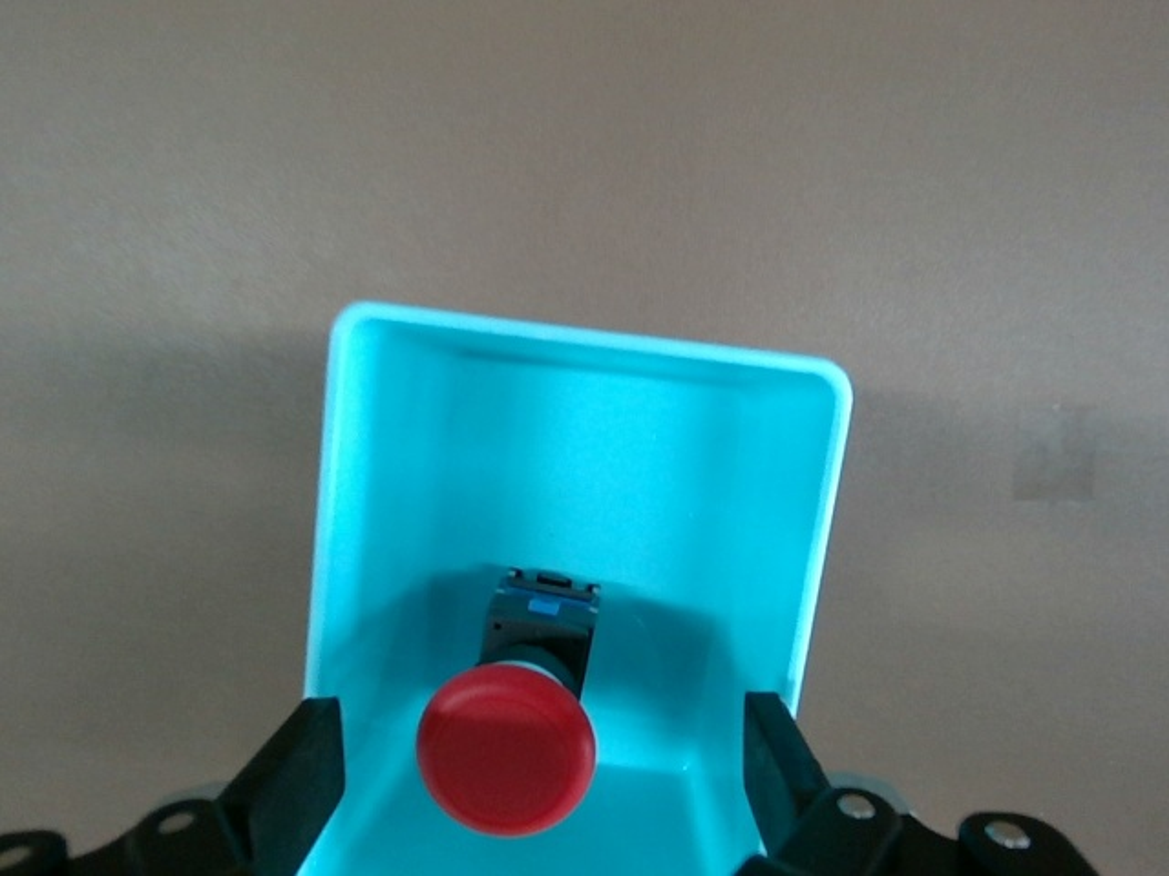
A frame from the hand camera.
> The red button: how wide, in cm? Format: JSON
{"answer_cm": 3.7}
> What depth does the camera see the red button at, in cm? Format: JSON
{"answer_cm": 14.5}
